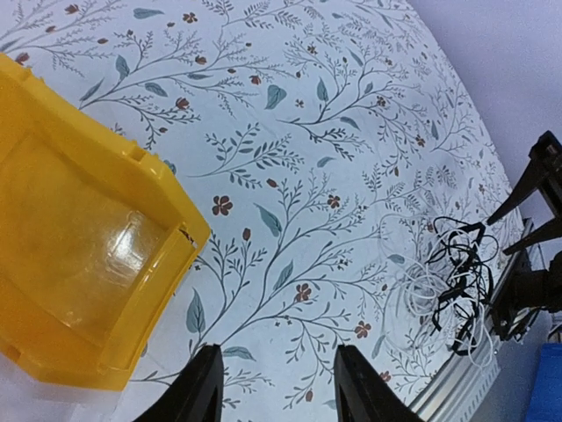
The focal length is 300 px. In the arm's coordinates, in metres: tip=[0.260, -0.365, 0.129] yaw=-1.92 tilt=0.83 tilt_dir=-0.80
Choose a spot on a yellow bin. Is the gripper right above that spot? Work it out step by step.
Yellow bin: pixel (102, 230)
Spot straight below the gripper: (205, 321)
Error right in the image ≈ -0.079 m
Error up in the image ≈ 0.059 m
Image right, in the arm's axes = (cos(yaw), sin(yaw)) = (cos(-1.92), sin(-1.92)) = (-0.342, -0.940)
Image up, in the arm's axes = (-sin(yaw), cos(yaw)) = (0.940, -0.342)
Move = error right * image right + error up * image up = -0.079 * (-0.342, -0.940) + 0.059 * (0.940, -0.342) = (0.082, 0.054) m
Goal = tip + move = (0.260, -0.365) + (0.082, 0.054) = (0.342, -0.311) m
Distance to move = sqrt(0.082^2 + 0.054^2) = 0.098 m
Lined up (within 0.02 m)? 0.098 >= 0.02, so no
